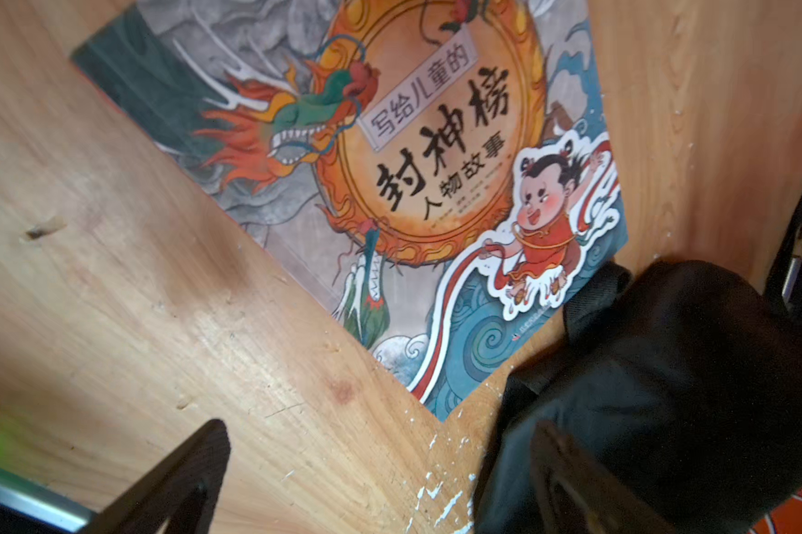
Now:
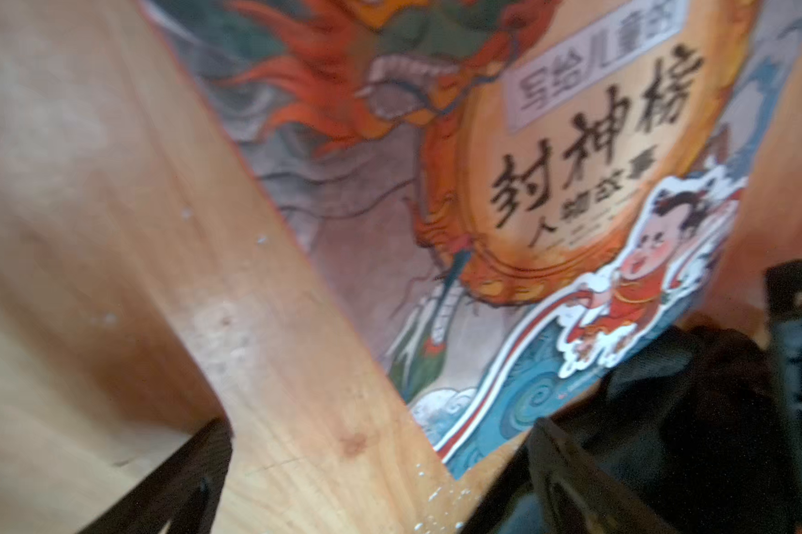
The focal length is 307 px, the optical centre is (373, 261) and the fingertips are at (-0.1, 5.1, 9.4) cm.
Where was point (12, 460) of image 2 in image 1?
[123, 403]
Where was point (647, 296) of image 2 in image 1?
[560, 241]
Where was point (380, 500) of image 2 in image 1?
[381, 445]
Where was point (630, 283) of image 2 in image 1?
[535, 232]
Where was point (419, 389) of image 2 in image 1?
[375, 337]
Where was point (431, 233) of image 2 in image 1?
[343, 222]
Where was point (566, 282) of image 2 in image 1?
[470, 240]
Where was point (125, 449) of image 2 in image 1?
[182, 395]
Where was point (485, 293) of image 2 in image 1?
[402, 258]
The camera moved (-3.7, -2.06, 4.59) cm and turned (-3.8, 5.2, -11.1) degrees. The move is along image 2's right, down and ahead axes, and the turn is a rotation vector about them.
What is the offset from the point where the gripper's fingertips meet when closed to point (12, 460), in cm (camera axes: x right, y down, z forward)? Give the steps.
In image 1: (123, 403)
Lens distortion: small
With the camera's turn undone = (123, 403) rotated by (3.8, -5.2, 11.1) degrees = (57, 334)
Parallax in y = 334 − 460 = -126 px
Pixels from centre = 334 − 261 = 73 px
Depth = (focal length × move down − pixels from centre × move ahead) ÷ parallax = (307 × (-2.06) − 73 × 4.59) ÷ (-126) = (-632.42 − 335.07) ÷ (-126) = -967.49 ÷ (-126) = 7.7 cm
Right of the camera ≈ -9.0 cm
Down from the camera ≈ 4.7 cm
Offset = (right, down, depth) − fingertips = (-9.0, 4.7, 7.7) − (-0.1, 5.1, 9.4) = (-8.9, -0.4, -1.7) cm
Is that point where the fingertips would close? no
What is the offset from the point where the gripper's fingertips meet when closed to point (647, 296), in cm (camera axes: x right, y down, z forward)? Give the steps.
In image 1: (560, 241)
Lens distortion: small
With the camera's turn undone = (560, 241) rotated by (3.8, -5.2, 11.1) degrees = (526, 254)
Parallax in x = 526 − 647 = -121 px
Pixels from centre = 526 − 373 = 153 px
Depth = (focal length × move right − pixels from centre × move ahead) ÷ parallax = (307 × (-3.7) − 153 × 4.59) ÷ (-121) = (-1135.9 − 702.27) ÷ (-121) = -1838.17 ÷ (-121) = 15.2 cm
Right of the camera = (x − centre x) × depth ÷ focal length = (647 − 373) × 15.2 ÷ 307 = 13.6 cm
Down from the camera = (y − centre y) × depth ÷ focal length = (296 − 261) × 15.2 ÷ 307 = 1.7 cm
Offset = (right, down, depth) − fingertips = (13.6, 1.7, 15.2) − (-0.1, 5.1, 9.4) = (13.7, -3.4, 5.8) cm
Is that point where the fingertips would close? no
